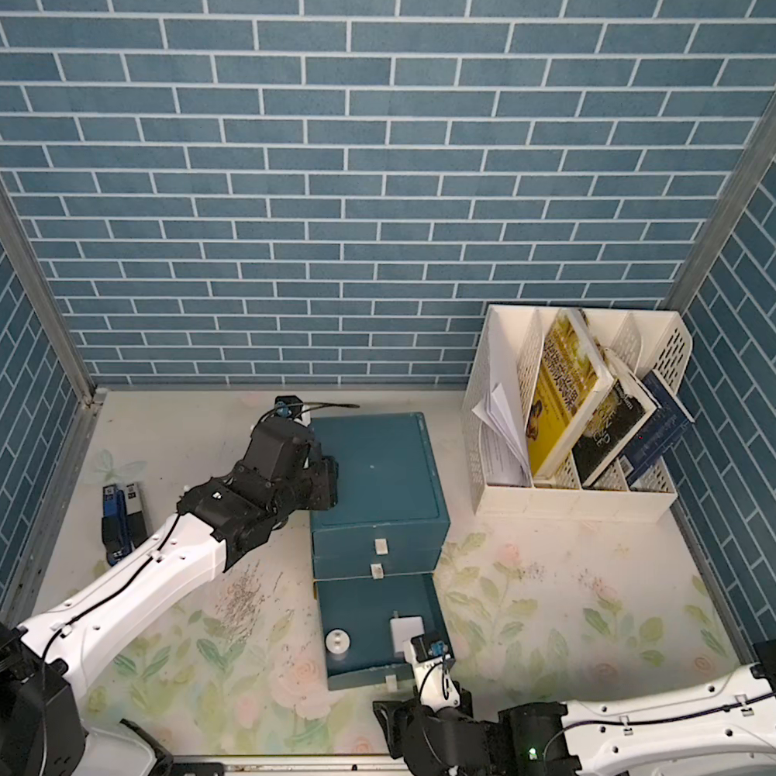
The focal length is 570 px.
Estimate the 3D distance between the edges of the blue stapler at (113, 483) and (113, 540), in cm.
11.8
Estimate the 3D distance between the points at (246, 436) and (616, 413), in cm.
68.5
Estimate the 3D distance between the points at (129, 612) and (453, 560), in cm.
63.4
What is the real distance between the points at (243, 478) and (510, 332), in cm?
62.3
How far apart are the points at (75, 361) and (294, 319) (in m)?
0.47
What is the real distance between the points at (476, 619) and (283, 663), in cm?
31.3
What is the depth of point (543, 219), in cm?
97.9
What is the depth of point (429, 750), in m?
0.55
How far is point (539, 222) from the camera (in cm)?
98.0
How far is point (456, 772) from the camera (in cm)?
54.9
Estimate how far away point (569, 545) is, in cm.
100.4
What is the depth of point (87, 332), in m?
1.16
